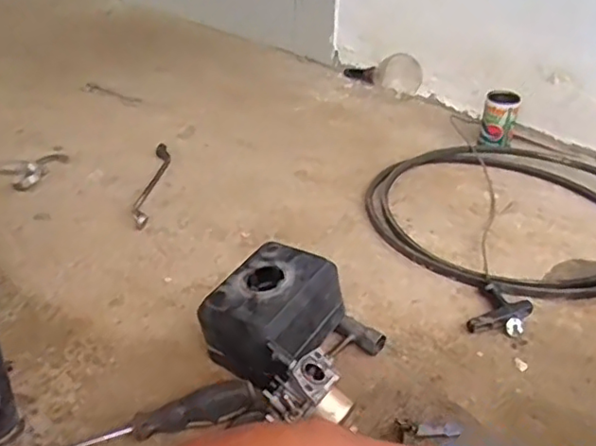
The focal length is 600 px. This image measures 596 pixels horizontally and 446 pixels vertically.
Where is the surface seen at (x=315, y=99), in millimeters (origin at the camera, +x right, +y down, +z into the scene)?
(33, -236, 1154)

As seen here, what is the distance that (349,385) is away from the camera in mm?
596

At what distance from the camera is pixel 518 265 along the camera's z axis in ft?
2.523

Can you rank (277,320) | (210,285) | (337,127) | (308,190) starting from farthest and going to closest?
1. (337,127)
2. (308,190)
3. (210,285)
4. (277,320)

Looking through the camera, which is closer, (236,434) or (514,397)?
(236,434)

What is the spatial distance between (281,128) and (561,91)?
0.470 metres

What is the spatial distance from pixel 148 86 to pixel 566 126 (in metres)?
0.794

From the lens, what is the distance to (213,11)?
154.6 centimetres

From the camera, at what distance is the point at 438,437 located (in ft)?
1.776

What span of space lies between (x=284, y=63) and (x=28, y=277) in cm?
77.1

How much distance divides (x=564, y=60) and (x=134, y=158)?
0.693 metres

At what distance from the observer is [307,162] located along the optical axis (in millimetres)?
961

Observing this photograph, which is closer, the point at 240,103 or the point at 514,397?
the point at 514,397

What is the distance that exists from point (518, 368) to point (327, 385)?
0.216 m

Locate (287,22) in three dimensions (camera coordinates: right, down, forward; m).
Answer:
(-0.025, -0.458, 1.377)

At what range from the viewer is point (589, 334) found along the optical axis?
0.661 m

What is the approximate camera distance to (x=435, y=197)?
864 mm

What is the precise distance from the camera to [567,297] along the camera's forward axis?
69.8 centimetres

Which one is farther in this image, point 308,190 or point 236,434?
point 308,190

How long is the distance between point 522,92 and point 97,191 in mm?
724

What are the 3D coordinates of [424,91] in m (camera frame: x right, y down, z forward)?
(0.242, -0.252, 1.157)

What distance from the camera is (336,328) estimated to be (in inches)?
25.22

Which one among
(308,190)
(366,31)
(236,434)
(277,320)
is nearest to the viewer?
(236,434)
